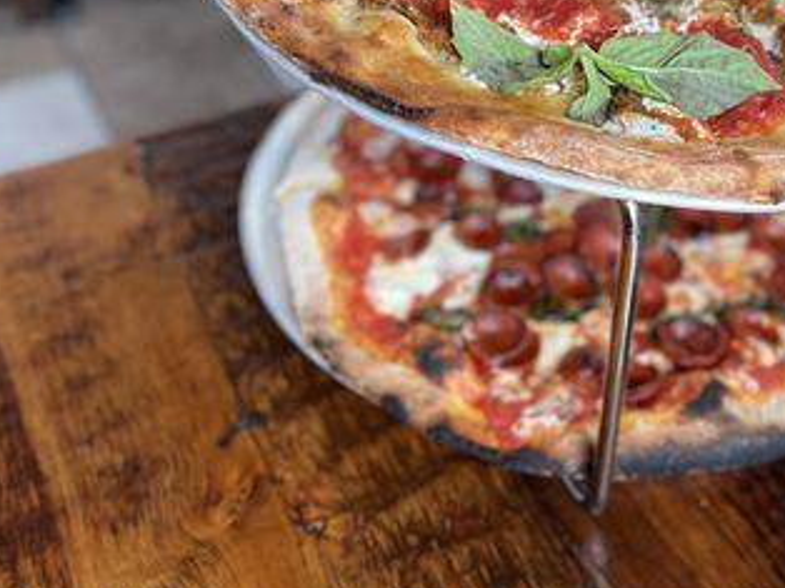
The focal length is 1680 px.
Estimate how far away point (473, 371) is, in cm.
77.6
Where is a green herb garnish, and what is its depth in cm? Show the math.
Position in the image: (613, 66)
Endpoints: (456, 48), (776, 86)
Size in pixels = sqrt((776 - 456)^2 + (86 - 48)^2) = 322 px
True size ≈ 13.1 cm
Distance = focal length * true size / size in pixels = 1680 * 13.1 / 322 = 68.3 cm
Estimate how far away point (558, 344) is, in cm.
79.7
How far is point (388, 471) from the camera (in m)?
0.745
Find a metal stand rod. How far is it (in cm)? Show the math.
Position in the image: (616, 364)
Endpoints: (593, 514), (638, 203)
Size in pixels = sqrt((638 - 593)^2 + (514 - 203)^2) = 314 px
True size ≈ 12.8 cm
Distance = focal length * true size / size in pixels = 1680 * 12.8 / 314 = 68.5 cm
